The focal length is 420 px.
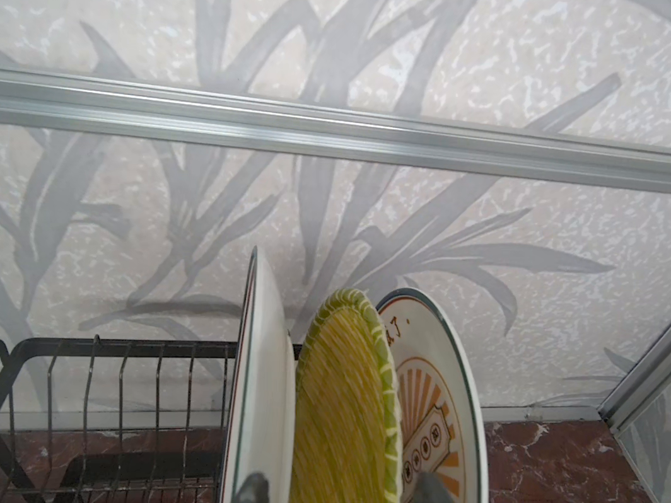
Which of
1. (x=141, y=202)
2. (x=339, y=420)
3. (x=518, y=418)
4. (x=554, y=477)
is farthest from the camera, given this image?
(x=518, y=418)

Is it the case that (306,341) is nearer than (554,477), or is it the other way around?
(306,341)

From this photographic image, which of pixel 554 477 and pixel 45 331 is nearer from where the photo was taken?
pixel 45 331

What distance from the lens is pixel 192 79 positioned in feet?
1.084

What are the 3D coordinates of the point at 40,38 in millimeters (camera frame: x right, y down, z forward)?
(-209, -141, 303)

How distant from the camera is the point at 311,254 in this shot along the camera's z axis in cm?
44.8

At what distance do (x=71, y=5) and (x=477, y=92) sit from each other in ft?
1.024

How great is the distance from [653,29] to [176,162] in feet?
1.350

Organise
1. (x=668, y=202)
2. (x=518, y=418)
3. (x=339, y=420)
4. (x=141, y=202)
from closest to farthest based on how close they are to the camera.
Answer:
1. (x=339, y=420)
2. (x=141, y=202)
3. (x=668, y=202)
4. (x=518, y=418)

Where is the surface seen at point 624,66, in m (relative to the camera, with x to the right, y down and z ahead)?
(0.247, -0.148, 0.361)

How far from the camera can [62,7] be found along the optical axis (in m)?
0.293

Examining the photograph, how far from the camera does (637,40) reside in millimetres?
349

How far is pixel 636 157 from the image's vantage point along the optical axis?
36.7 cm

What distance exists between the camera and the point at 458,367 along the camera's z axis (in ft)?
0.648

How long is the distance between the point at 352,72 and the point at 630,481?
0.625m

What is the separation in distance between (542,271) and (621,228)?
0.092 meters

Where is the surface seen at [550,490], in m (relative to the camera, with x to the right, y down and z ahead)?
(0.280, 0.289, 0.552)

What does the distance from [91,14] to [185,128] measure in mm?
95

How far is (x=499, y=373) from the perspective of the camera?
0.613 metres

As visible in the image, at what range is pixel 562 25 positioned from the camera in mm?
335

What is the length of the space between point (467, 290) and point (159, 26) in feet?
1.308

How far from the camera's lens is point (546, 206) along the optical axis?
0.444 metres

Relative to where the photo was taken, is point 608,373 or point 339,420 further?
point 608,373
